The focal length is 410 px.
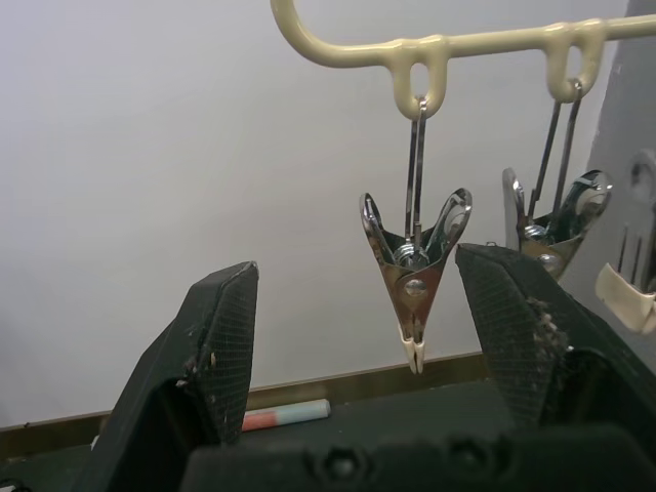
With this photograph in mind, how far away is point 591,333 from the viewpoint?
0.211ft

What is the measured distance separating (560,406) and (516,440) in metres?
0.02

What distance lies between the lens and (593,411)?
64 millimetres

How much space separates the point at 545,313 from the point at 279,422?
1.07m

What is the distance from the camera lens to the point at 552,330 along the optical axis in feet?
0.21

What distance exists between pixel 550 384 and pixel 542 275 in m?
0.02

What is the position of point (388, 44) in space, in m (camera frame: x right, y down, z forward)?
(0.021, -0.075, 0.150)

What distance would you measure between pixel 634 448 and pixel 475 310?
59mm

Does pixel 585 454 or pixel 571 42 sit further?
pixel 571 42

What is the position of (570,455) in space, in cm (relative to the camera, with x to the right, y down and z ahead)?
(3.0, 2.6, 5.0)

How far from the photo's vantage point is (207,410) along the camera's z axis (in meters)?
0.07

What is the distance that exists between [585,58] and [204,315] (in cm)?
18.1

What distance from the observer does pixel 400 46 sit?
150mm

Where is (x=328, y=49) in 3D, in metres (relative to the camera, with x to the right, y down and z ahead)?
(-0.002, -0.072, 0.148)

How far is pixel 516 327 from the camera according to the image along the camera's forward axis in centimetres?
7.5

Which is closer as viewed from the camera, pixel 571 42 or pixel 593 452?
pixel 593 452

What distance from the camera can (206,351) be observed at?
6.7 centimetres

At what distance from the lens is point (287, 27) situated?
0.483 ft

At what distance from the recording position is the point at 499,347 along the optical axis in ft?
0.28

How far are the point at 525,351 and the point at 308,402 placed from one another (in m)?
1.05
